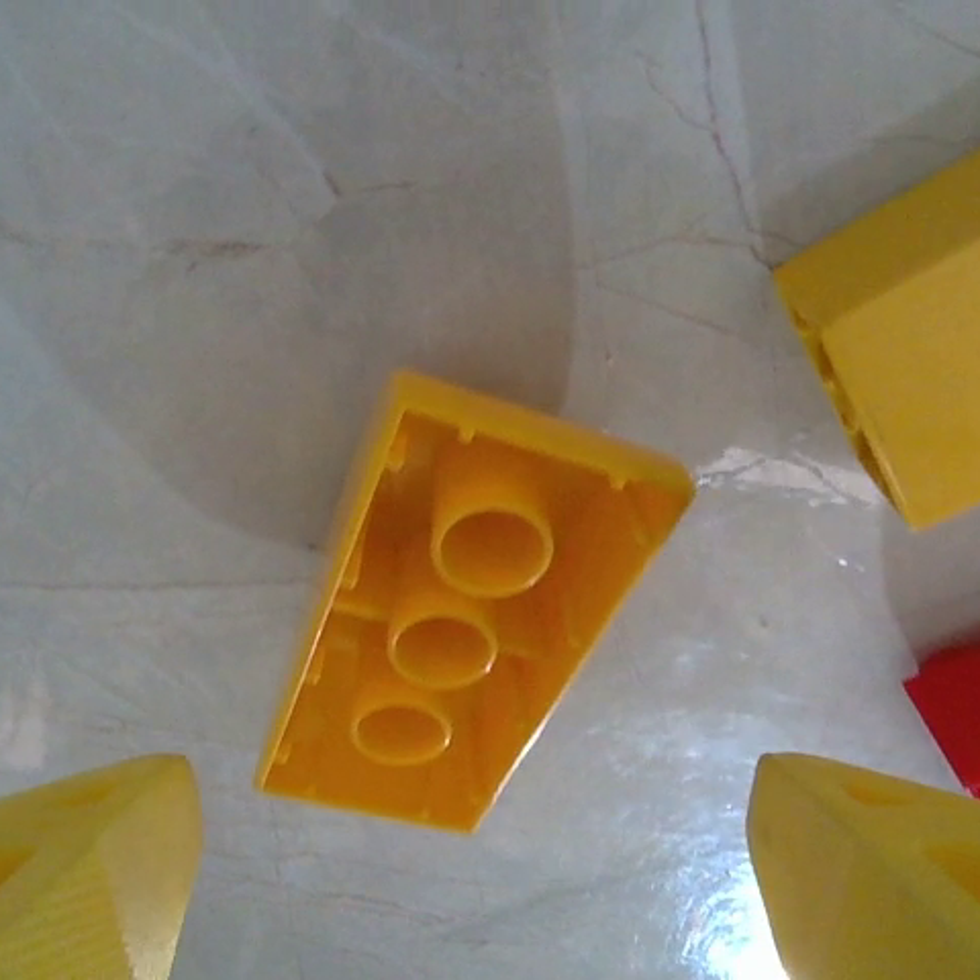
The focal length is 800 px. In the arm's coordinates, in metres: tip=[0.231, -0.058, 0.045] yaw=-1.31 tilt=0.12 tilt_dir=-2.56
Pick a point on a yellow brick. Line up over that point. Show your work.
Yellow brick: pixel (962, 317)
Spot straight below the gripper: (470, 715)
Error right in the picture: about 0.048 m
Error up in the picture: about 0.052 m
Picture right, in the arm's axes = (cos(yaw), sin(yaw)) = (cos(-1.31), sin(-1.31)) = (0.258, -0.966)
Picture up, in the arm's axes = (-sin(yaw), cos(yaw)) = (0.966, 0.258)
Move = error right * picture right + error up * picture up = 0.048 * (0.258, -0.966) + 0.052 * (0.966, 0.258) = (0.063, -0.033) m
New position = tip + move = (0.231, -0.058) + (0.063, -0.033) = (0.294, -0.091) m
Distance to move = sqrt(0.063^2 + (-0.033)^2) = 0.071 m
Lined up to begin with (within 0.02 m)? 0.071 >= 0.02, so no
